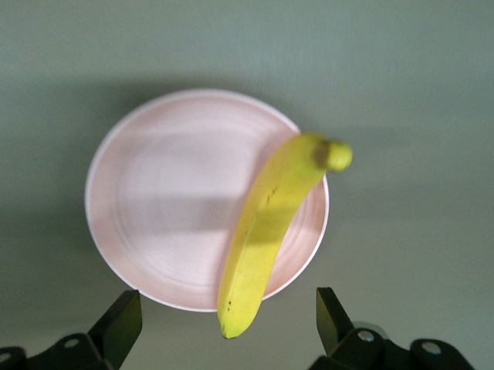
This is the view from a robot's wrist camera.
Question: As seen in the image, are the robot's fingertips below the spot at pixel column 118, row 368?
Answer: No

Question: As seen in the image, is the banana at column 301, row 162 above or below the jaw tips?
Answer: Above

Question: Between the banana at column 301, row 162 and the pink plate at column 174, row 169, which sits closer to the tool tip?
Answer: The banana

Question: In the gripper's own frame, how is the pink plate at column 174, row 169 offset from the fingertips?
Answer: Left: 5.1 cm, up: 6.3 cm and forward: 9.3 cm

